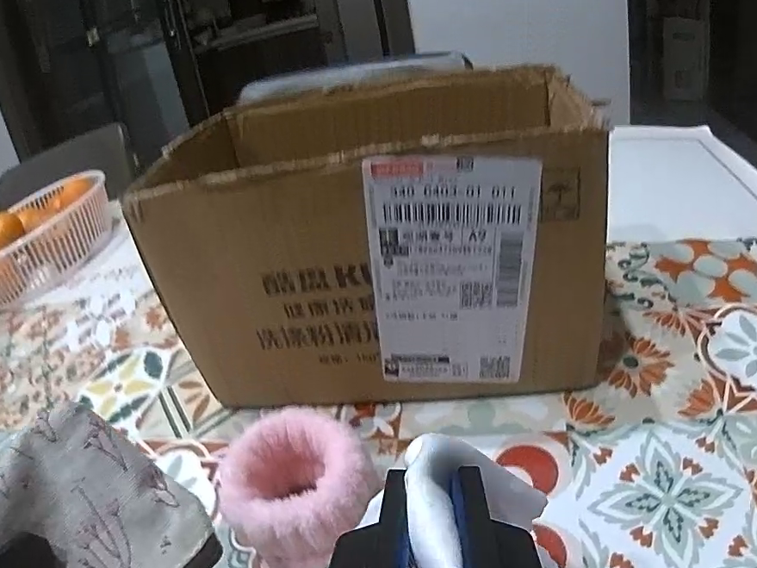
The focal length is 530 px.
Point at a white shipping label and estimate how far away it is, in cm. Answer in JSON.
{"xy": [453, 222], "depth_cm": 22.2}
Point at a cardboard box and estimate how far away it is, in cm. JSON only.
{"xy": [247, 222], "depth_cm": 22.5}
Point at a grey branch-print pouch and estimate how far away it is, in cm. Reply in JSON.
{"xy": [127, 533], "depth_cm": 14.7}
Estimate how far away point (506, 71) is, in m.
0.302
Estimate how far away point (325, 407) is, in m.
0.307
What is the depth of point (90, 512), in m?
0.145
